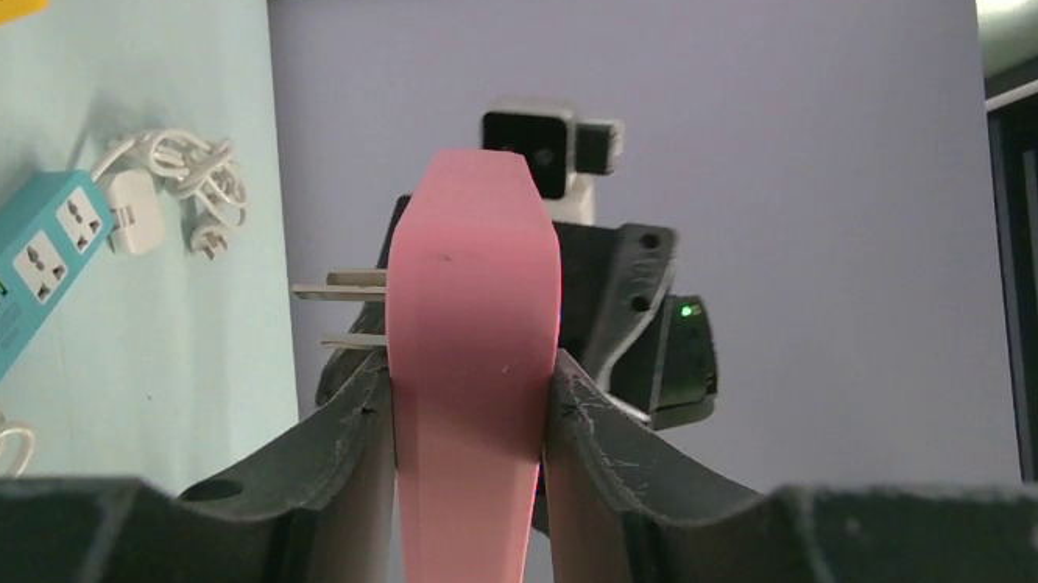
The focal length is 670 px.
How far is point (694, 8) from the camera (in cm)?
89.8
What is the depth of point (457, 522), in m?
0.143
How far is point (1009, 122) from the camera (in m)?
1.867
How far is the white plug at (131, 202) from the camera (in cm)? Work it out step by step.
True size ~ 6.5 cm
Edges: (126, 171), (141, 253)
Size in pixels = sqrt((141 - 126)**2 + (253 - 171)**2) = 83 px
Depth = focal length * true size / size in pixels = 670 * 6.5 / 83 = 52.5 cm
